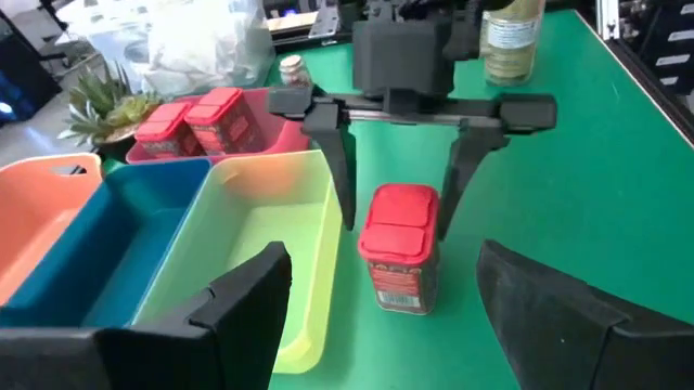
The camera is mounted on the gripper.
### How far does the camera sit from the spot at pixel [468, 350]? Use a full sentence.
The camera is separated from the spot at pixel [468, 350] by 26.8 centimeters.

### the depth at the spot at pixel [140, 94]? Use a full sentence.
From where the picture was taken, the spot at pixel [140, 94] is about 49.4 centimeters away.

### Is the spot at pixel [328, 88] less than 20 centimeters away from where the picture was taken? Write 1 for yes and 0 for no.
0

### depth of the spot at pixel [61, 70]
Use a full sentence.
The depth of the spot at pixel [61, 70] is 390.2 centimeters.

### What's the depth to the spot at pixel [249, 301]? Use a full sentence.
The spot at pixel [249, 301] lies at roughly 7.2 centimeters from the camera.

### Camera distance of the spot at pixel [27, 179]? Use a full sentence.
The estimated depth of the spot at pixel [27, 179] from the camera is 42.1 centimeters.

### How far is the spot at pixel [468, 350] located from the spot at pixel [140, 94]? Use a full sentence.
Measured in 3D, the distance from the spot at pixel [468, 350] to the spot at pixel [140, 94] is 52.1 centimeters.

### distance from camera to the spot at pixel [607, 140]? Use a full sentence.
The distance between the camera and the spot at pixel [607, 140] comes out to 39.5 centimeters.

